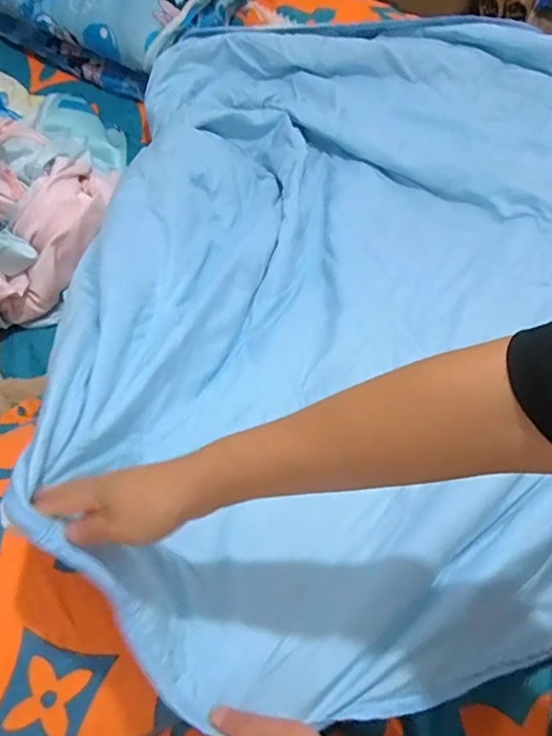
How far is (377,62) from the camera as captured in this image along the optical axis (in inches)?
40.87

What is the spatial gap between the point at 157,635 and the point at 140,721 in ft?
0.602

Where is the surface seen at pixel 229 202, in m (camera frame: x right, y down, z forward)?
(-0.079, -0.287, 0.899)

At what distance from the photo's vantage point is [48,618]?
531 millimetres

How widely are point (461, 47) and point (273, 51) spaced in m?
0.387

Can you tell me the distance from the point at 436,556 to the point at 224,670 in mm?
208

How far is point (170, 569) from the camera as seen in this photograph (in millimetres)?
499

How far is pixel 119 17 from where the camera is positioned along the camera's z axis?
999mm

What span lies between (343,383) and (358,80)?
26.92 inches

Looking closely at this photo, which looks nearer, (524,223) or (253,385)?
(253,385)

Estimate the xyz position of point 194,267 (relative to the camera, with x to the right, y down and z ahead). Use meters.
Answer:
(-0.118, -0.148, 0.764)

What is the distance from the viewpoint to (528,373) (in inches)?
9.69

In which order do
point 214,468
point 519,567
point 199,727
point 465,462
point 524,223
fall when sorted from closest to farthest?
point 465,462
point 214,468
point 199,727
point 519,567
point 524,223

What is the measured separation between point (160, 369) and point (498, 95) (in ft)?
2.915

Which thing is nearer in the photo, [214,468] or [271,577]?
[214,468]

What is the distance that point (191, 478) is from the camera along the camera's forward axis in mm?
346

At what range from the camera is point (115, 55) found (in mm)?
1032

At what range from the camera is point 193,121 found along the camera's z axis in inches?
36.30

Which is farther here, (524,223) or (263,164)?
(263,164)

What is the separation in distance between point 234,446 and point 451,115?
93.6 cm

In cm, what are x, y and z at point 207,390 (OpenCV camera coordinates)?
(-8.4, 2.6, 65.7)

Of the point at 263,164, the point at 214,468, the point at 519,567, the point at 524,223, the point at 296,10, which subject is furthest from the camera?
the point at 296,10

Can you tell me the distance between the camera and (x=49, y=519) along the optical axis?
1.309 ft
